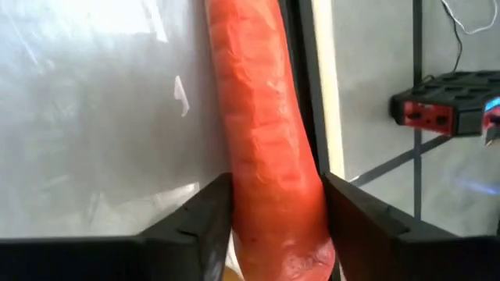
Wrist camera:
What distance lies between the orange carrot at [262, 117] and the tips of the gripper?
Approximately 0.032 meters.

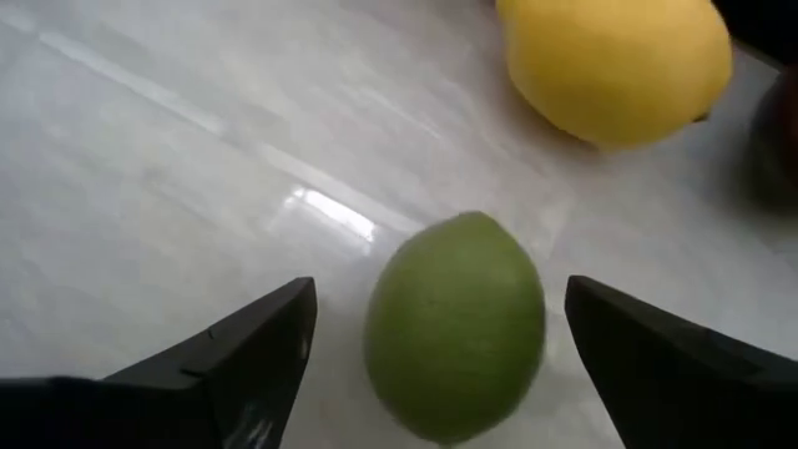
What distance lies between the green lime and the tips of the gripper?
Approximately 0.011 meters.

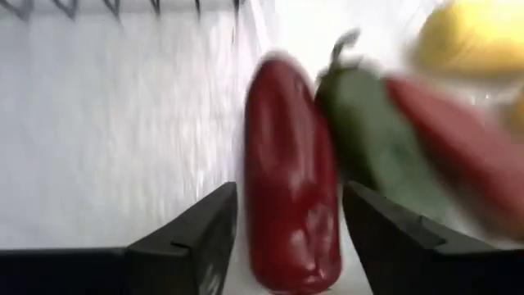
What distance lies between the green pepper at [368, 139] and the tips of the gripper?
Approximately 0.059 meters.

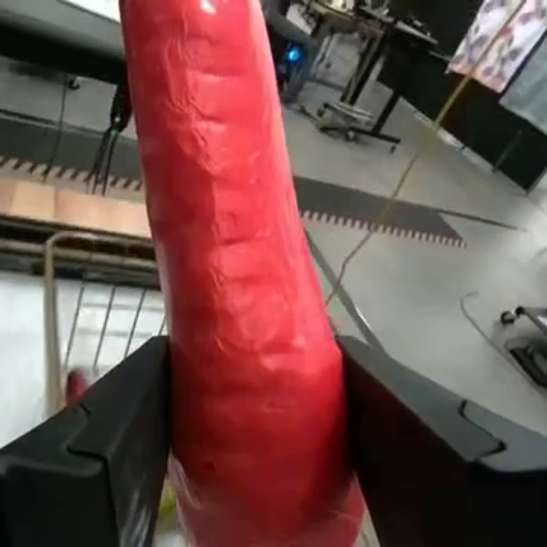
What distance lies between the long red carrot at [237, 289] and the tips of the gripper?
Approximately 0.024 meters.

